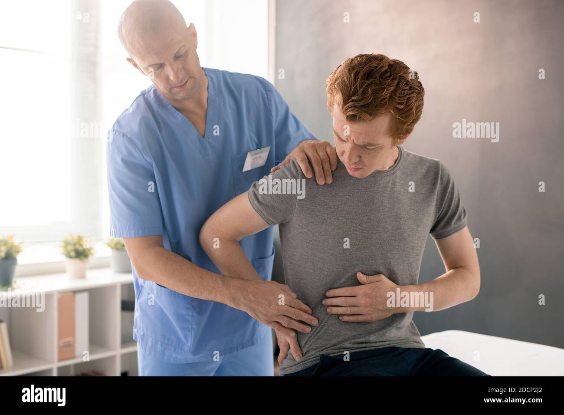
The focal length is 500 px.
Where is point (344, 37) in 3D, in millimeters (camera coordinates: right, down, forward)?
(396, -1078, 3178)

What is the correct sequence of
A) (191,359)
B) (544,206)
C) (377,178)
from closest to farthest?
(377,178)
(191,359)
(544,206)

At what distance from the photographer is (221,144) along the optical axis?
1.43 m

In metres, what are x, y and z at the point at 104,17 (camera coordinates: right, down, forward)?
(-1.11, -1.19, 3.12)

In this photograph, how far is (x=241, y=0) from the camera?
145 inches

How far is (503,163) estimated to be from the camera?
2480 millimetres

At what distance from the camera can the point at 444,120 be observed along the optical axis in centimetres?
270

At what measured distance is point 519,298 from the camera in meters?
2.45

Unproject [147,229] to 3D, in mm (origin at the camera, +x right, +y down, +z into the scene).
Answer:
(-354, 57, 1311)

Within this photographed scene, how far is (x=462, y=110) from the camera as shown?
262 cm

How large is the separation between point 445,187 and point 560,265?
139 centimetres

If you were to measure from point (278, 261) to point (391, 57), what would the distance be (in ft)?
5.06

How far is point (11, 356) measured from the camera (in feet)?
8.59

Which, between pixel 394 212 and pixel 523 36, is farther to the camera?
pixel 523 36

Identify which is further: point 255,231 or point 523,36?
point 523,36

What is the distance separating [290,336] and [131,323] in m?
2.06

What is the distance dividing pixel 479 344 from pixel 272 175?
1255mm

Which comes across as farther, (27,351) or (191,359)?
(27,351)

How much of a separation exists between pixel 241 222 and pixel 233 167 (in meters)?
0.27

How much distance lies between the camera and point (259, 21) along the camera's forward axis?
12.0 ft

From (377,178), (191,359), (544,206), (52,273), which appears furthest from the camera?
(52,273)

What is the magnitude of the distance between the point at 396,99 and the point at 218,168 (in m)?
0.56

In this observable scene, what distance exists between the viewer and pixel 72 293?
265 cm
